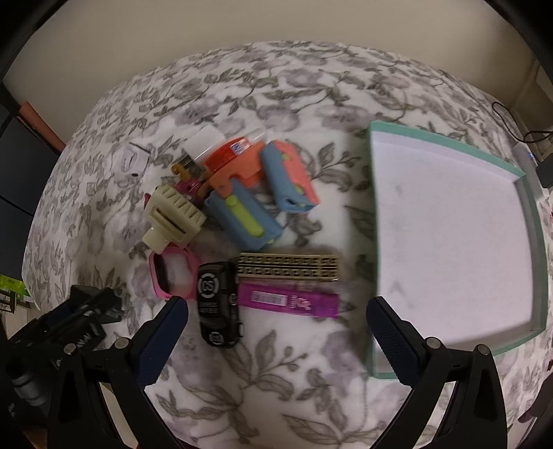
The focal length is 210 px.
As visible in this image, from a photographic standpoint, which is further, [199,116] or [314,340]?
[199,116]

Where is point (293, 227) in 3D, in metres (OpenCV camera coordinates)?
(0.015, -0.008, 0.183)

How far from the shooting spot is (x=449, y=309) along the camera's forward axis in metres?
0.136

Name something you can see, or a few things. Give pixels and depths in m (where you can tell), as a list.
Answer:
- black toy car [218, 304]: 0.144 m
- green tray [375, 249]
- purple lighter [289, 301]: 0.154 m

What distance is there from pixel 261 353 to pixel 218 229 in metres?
0.116

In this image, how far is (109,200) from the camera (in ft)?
0.761

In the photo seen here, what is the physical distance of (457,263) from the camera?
14.6 cm

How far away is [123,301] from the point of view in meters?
0.182

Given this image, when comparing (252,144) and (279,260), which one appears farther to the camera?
(252,144)

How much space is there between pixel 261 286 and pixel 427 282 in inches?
5.66

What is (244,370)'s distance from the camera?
5.87 inches

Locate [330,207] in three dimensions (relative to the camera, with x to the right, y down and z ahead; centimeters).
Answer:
(4.9, -2.6, 18.3)

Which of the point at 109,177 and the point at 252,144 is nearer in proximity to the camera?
the point at 252,144

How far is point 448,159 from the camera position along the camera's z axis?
0.582 feet

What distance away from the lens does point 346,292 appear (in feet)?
0.524

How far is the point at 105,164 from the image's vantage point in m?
0.259

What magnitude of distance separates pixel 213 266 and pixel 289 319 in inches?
2.90

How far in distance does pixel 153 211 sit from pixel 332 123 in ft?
0.684
